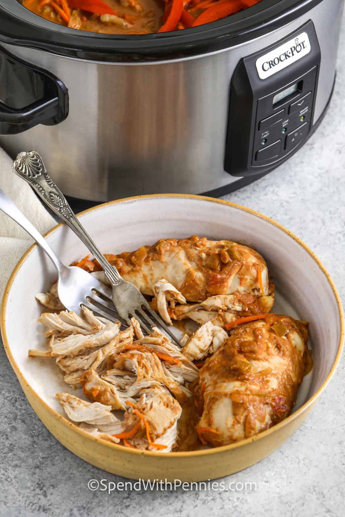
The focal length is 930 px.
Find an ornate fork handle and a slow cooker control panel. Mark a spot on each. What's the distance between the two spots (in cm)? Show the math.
Ornate fork handle: pixel (58, 204), depth ~ 69.8 cm
Slow cooker control panel: pixel (272, 103), depth ~ 71.1 cm
Gap in the image plane ~ 18.0 cm
Depth gap = 71.1 - 69.8 = 1.3 cm
Distance = sqrt(gap in the image plane**2 + depth gap**2) = sqrt(18.0**2 + 1.3**2) = 18.0 cm
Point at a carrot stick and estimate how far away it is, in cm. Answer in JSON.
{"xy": [151, 351], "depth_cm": 65.2}
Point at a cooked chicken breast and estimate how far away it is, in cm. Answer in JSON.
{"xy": [195, 268], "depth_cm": 69.1}
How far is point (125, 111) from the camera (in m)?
0.68
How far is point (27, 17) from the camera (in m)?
0.67
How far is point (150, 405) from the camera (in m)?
0.61
